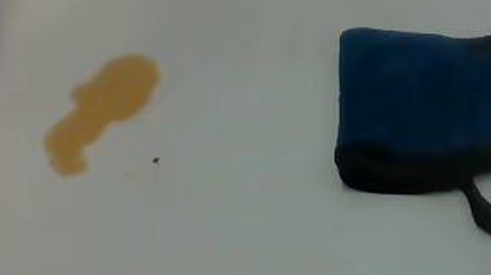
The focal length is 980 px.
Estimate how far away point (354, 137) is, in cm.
57.3
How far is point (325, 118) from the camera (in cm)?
60.6
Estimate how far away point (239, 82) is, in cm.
62.5
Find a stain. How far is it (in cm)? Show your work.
Pixel: (118, 92)
Endpoints: (50, 159), (147, 58)
Apparent size = √((147 - 50)² + (159 - 58)²) = 140 px
True size ≈ 9.3 cm
Distance = focal length × true size / apparent size = 980 × 9.3 / 140 = 65.1 cm
